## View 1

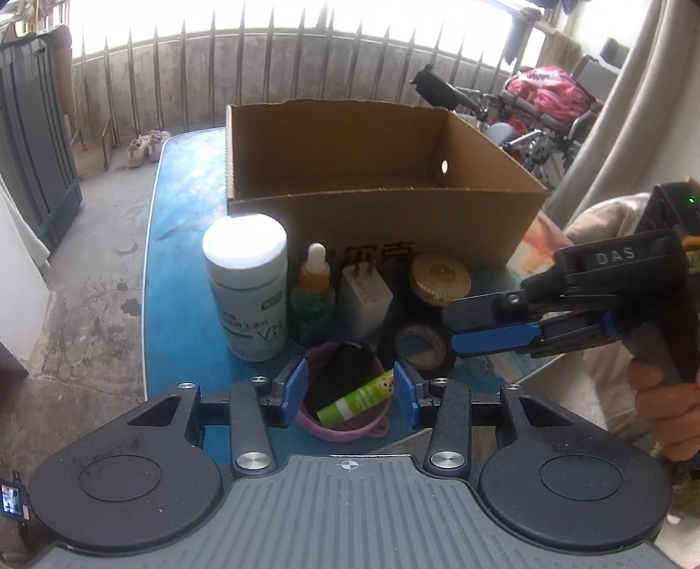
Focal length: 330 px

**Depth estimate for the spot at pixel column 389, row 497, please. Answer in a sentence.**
The range from the camera to the spot at pixel column 389, row 497 is 0.052m.

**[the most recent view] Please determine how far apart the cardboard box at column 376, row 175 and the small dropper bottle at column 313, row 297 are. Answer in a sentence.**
The cardboard box at column 376, row 175 and the small dropper bottle at column 313, row 297 are 0.263m apart.

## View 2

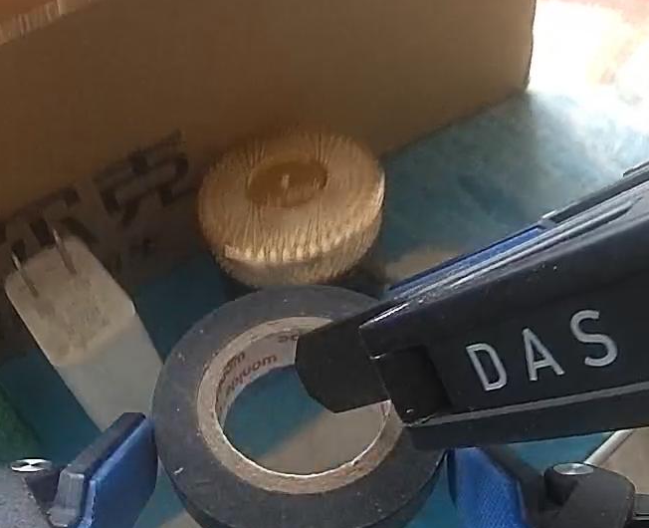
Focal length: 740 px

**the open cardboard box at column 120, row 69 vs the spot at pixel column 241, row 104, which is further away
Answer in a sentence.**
For the open cardboard box at column 120, row 69 versus the spot at pixel column 241, row 104, the deeper object is the spot at pixel column 241, row 104.

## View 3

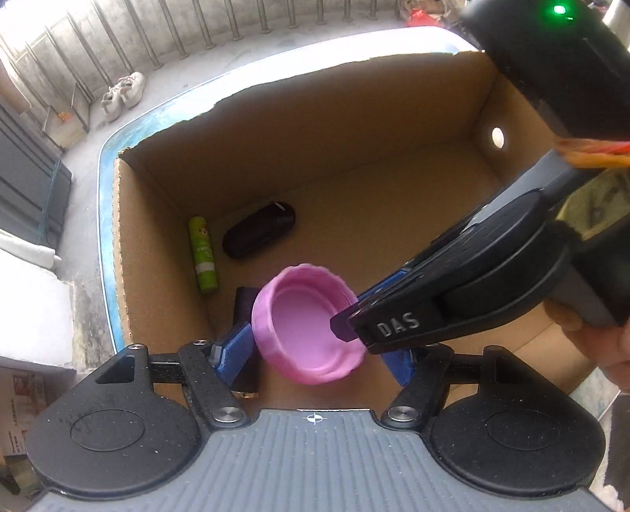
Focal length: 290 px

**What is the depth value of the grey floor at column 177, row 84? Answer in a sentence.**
Looking through the camera, the grey floor at column 177, row 84 is about 1.003m away.

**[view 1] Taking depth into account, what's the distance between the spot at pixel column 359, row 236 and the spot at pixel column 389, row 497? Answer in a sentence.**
The vector from the spot at pixel column 359, row 236 to the spot at pixel column 389, row 497 has a length of 0.178m.

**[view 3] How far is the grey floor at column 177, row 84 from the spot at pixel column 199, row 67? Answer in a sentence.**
Between the grey floor at column 177, row 84 and the spot at pixel column 199, row 67, the distance is 0.140m.

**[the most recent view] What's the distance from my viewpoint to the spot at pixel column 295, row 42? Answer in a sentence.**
The spot at pixel column 295, row 42 sits 1.058m from the camera.

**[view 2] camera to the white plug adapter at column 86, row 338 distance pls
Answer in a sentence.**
The depth at the white plug adapter at column 86, row 338 is 0.196m.

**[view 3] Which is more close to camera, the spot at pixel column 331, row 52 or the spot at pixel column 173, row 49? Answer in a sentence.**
Between the spot at pixel column 331, row 52 and the spot at pixel column 173, row 49, the one closer to the camera is the spot at pixel column 331, row 52.

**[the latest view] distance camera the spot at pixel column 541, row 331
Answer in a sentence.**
The depth of the spot at pixel column 541, row 331 is 0.165m.

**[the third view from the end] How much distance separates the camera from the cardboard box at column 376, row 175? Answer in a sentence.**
From where the picture was taken, the cardboard box at column 376, row 175 is about 0.402m away.

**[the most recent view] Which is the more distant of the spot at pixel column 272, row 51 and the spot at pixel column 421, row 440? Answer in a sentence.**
Of the spot at pixel column 272, row 51 and the spot at pixel column 421, row 440, the more remote from the camera is the spot at pixel column 272, row 51.

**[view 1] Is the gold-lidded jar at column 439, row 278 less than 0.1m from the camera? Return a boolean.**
False

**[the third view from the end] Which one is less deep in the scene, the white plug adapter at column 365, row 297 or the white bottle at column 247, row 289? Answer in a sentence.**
Checking the white plug adapter at column 365, row 297 against the white bottle at column 247, row 289, the one with less depth is the white bottle.

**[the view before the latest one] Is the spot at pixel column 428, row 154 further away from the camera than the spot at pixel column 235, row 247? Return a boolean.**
True

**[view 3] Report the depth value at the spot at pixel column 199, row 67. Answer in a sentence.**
The spot at pixel column 199, row 67 appears at a camera distance of 1.045m.

